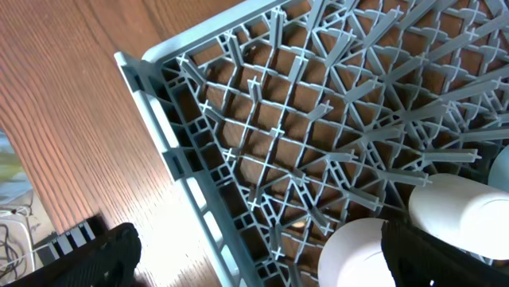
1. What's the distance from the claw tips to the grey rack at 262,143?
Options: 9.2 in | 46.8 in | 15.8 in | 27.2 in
9.2 in
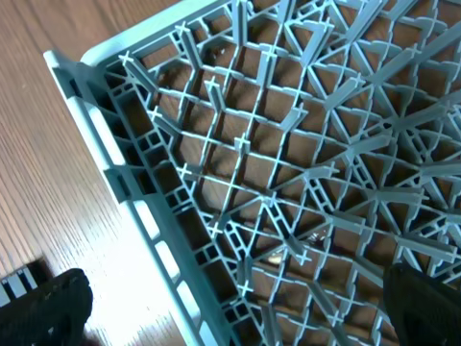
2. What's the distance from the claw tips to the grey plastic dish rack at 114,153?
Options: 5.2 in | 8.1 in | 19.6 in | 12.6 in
8.1 in
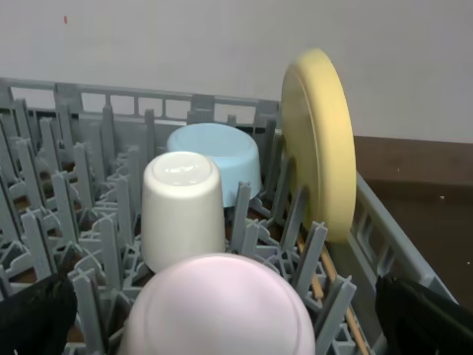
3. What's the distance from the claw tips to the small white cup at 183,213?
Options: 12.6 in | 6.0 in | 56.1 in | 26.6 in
6.0 in
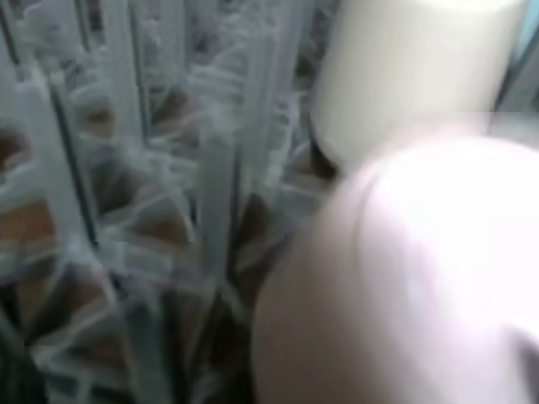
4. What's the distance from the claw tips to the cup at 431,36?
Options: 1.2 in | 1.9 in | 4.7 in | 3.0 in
4.7 in
